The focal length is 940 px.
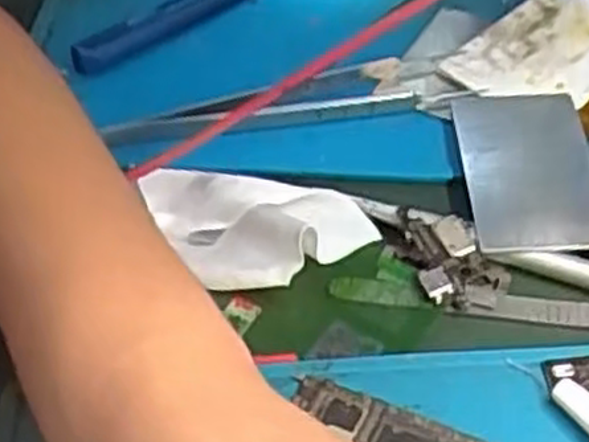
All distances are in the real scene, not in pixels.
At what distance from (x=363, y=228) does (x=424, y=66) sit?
85mm

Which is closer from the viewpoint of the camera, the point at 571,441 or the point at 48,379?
the point at 48,379

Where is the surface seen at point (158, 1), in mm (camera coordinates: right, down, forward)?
(-59, -93, 414)

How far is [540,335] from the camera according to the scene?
0.29m

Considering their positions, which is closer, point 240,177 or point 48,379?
point 48,379

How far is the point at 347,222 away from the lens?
0.32 meters

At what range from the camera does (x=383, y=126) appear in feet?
1.17

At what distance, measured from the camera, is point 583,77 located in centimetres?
35.9

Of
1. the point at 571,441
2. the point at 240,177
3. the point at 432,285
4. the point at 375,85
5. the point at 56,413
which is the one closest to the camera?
the point at 56,413

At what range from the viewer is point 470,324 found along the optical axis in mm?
294

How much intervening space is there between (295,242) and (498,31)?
5.52 inches

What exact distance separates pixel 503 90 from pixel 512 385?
0.434ft

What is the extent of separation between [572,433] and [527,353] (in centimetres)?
2.9

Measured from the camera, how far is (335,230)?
0.32m

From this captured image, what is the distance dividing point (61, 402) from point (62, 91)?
120mm

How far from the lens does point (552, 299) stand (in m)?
0.30

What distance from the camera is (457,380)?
10.88 inches

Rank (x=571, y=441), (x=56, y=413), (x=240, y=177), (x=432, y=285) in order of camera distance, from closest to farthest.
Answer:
(x=56, y=413) < (x=571, y=441) < (x=432, y=285) < (x=240, y=177)

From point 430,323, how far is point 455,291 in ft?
0.04

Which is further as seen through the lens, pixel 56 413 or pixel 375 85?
pixel 375 85

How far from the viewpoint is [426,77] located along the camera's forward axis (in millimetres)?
374

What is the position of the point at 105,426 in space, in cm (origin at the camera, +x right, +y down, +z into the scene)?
(-4.0, 4.3, 19.6)

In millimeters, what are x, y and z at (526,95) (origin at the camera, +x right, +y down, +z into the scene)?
(86, -46, 358)
